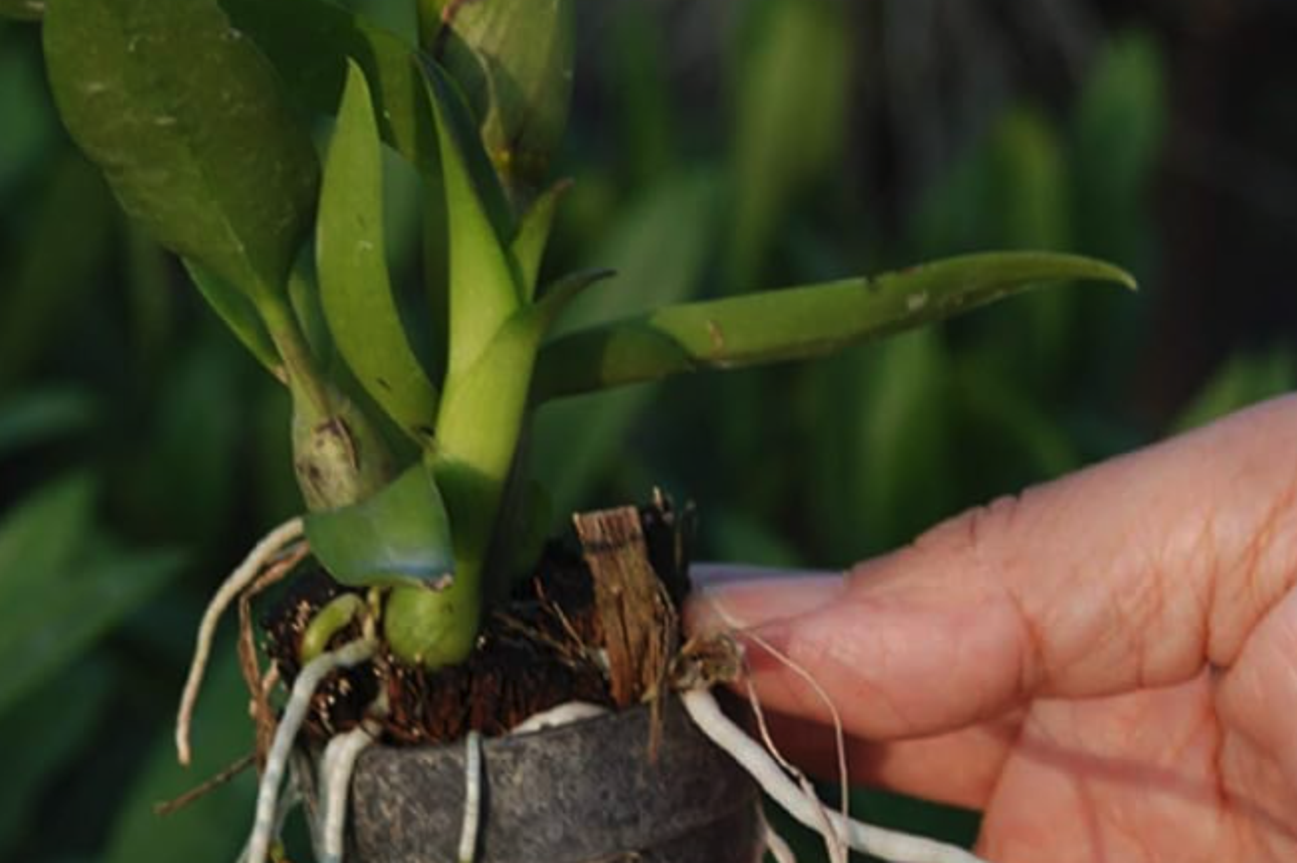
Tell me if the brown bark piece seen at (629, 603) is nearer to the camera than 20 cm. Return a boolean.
False
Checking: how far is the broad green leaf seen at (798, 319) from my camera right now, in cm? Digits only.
42.1
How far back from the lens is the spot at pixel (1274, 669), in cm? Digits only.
46.0
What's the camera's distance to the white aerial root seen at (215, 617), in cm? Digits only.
43.2
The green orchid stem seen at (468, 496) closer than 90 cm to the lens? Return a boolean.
True
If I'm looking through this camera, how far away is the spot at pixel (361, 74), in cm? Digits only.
41.7
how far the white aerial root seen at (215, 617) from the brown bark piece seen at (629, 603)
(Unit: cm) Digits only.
4.7
